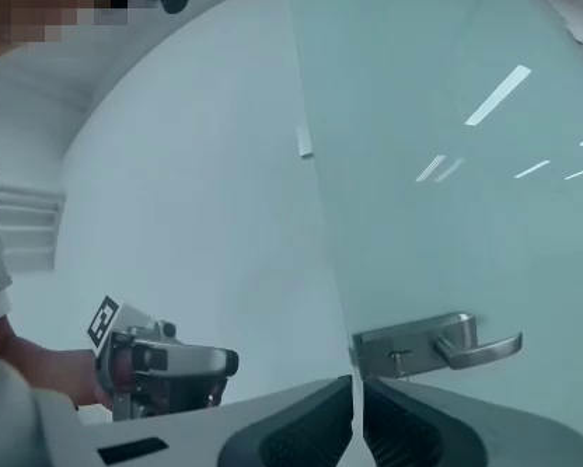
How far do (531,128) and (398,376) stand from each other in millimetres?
486

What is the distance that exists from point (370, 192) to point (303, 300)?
0.280m

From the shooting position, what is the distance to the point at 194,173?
24.20 inches

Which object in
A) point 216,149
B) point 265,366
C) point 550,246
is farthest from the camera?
point 216,149

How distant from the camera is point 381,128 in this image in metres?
0.289

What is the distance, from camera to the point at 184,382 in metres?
0.174

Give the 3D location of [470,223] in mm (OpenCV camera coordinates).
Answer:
(243, -23, 227)

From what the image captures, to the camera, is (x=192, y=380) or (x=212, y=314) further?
(x=212, y=314)

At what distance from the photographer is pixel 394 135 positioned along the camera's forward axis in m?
0.281

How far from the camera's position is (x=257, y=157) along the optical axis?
1.793ft

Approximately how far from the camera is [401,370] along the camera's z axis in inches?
8.42

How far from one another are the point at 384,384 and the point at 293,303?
395 mm

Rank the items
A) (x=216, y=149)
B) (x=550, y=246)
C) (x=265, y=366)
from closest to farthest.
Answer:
(x=550, y=246), (x=265, y=366), (x=216, y=149)

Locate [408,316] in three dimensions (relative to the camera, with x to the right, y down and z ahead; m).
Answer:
(0.153, 0.109, 0.236)

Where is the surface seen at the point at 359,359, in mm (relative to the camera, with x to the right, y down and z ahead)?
(85, 171, 242)

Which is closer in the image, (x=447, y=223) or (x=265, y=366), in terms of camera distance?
(x=447, y=223)

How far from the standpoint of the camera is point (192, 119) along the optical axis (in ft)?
2.184

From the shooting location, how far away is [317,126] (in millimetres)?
317

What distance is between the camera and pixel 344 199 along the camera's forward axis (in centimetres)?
28.7

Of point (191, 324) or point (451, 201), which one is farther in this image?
point (191, 324)

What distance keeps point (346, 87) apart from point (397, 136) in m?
0.126

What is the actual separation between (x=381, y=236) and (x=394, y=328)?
0.419 feet

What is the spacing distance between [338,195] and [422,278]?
0.163 meters
